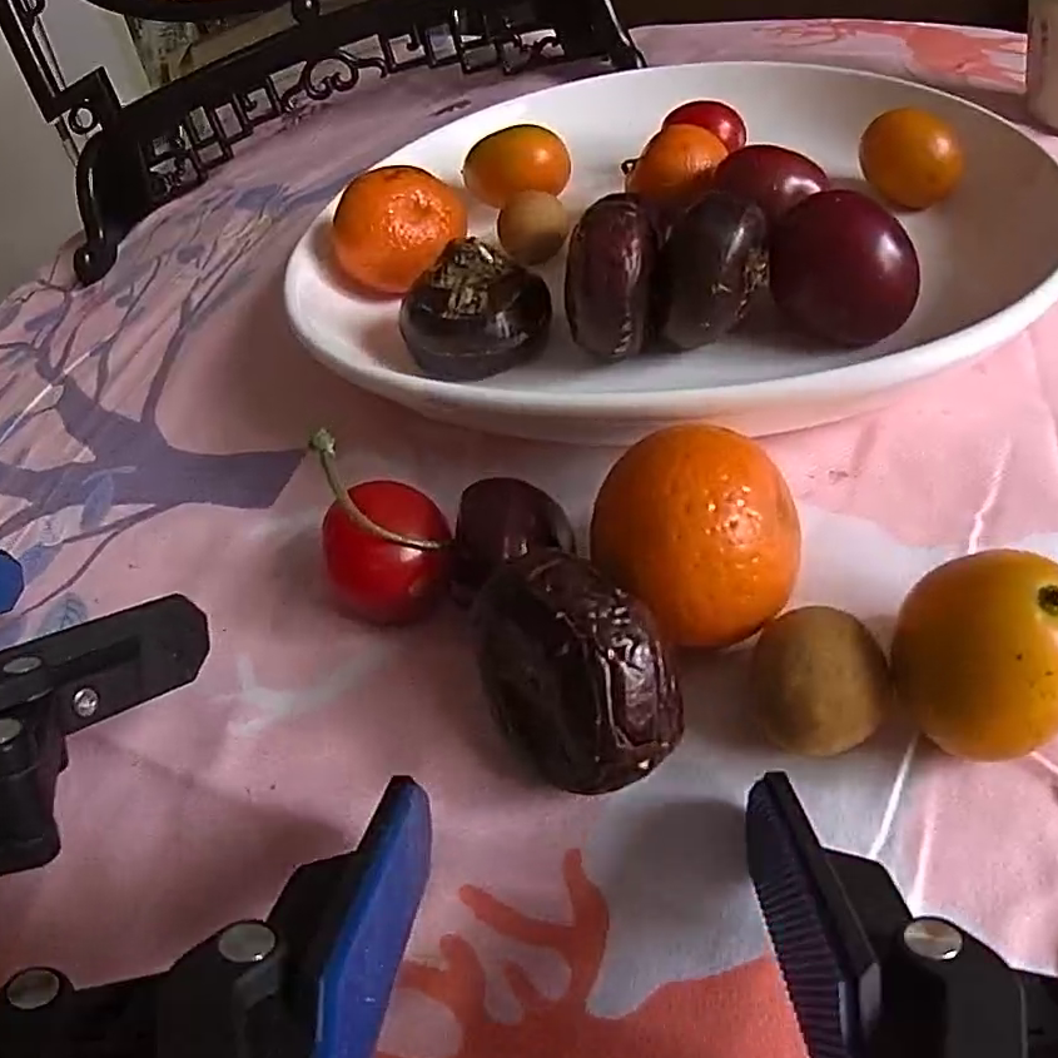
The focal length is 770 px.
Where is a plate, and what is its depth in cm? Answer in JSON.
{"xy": [1003, 247], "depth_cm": 19.0}
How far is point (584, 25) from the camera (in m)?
0.390
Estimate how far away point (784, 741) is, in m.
0.124
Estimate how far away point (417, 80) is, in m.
0.471
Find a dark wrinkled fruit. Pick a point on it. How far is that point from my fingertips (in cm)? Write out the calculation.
Where the fingertips would meet: pixel (600, 813), depth: about 12.9 cm
Dark wrinkled fruit: pixel (572, 659), depth: about 11.7 cm
Ahead = object depth - fingertip depth = 11.7 - 12.9 = -1.2 cm
Right of the fingertips: about -0.4 cm
Down from the fingertips: about -2.8 cm
Total distance = sqrt(ahead^2 + right^2 + down^2) = sqrt((-1.2)^2 + (-0.4)^2 + (-2.8)^2) = 3.1 cm
